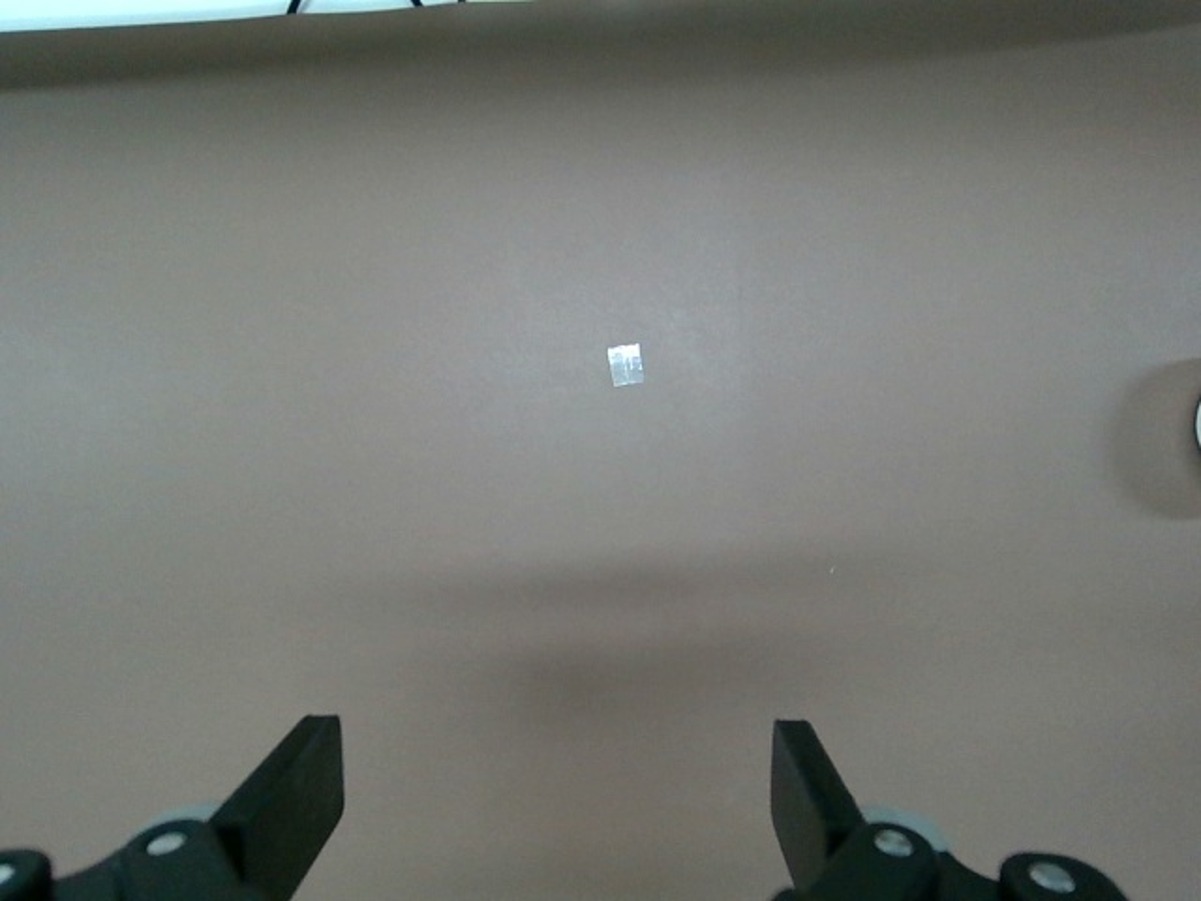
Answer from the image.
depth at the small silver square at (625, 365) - 56.0 cm
